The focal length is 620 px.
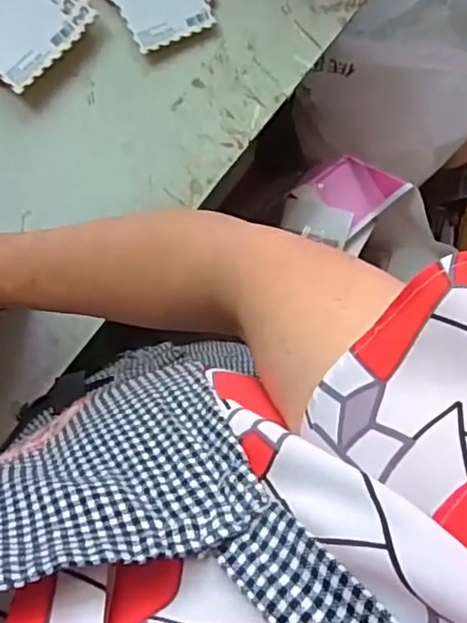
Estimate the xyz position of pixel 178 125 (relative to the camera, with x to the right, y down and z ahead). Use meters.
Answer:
(-0.051, -0.174, 0.579)

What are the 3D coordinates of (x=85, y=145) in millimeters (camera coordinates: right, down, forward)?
(-133, -149, 559)

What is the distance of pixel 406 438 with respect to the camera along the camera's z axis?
180mm

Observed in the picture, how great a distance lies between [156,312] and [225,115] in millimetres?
322

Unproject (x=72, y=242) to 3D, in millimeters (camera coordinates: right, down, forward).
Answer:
(-93, -40, 361)

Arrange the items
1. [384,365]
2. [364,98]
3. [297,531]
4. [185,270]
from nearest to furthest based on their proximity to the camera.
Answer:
[297,531]
[384,365]
[185,270]
[364,98]

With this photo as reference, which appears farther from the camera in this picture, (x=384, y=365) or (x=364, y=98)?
(x=364, y=98)

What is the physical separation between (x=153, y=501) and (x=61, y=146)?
427mm

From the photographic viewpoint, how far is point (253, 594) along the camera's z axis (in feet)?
0.552

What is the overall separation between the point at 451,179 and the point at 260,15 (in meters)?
0.803

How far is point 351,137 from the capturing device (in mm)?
1039

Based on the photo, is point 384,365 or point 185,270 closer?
point 384,365

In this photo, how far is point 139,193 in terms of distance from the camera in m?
0.574

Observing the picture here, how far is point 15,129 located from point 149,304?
292 millimetres

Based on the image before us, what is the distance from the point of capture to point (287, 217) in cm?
84.3

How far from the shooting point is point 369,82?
3.095ft

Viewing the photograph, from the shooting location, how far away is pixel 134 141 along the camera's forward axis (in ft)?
1.869

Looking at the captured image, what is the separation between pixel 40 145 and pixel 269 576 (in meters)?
0.470

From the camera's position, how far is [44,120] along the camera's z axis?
1.790 ft

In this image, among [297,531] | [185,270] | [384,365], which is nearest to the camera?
[297,531]

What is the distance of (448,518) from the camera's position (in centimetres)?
15.7

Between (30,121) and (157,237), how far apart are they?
288mm
